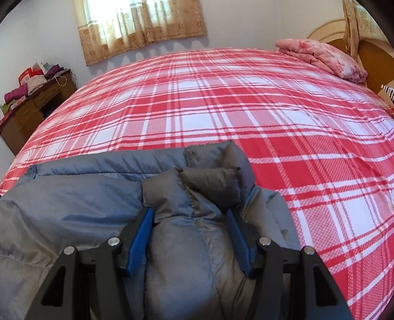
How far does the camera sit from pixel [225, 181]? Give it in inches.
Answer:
About 4 inches from the camera.
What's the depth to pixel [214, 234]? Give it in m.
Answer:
Looks like 0.10 meters.
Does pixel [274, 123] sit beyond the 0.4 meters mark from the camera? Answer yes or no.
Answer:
no
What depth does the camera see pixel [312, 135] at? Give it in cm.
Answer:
Estimated at 18 centimeters.
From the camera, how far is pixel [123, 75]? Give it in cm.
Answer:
It's about 61 centimeters away.
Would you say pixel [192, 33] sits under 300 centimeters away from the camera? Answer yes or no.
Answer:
yes
